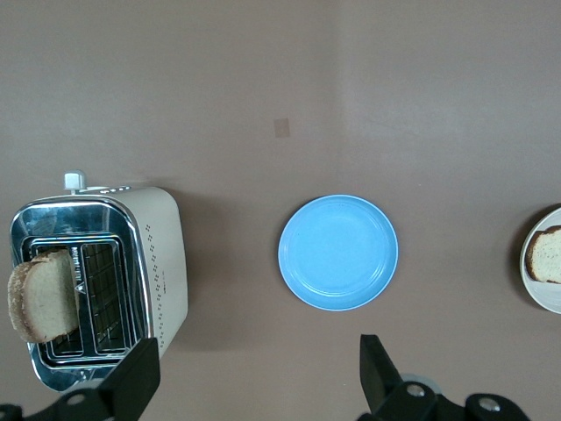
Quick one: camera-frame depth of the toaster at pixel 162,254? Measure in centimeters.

around 45.8 cm

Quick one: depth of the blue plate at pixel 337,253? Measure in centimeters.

around 57.6 cm

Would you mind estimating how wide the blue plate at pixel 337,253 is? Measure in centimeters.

around 20.0 cm

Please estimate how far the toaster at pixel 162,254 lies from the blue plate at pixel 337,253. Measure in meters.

around 0.281 m

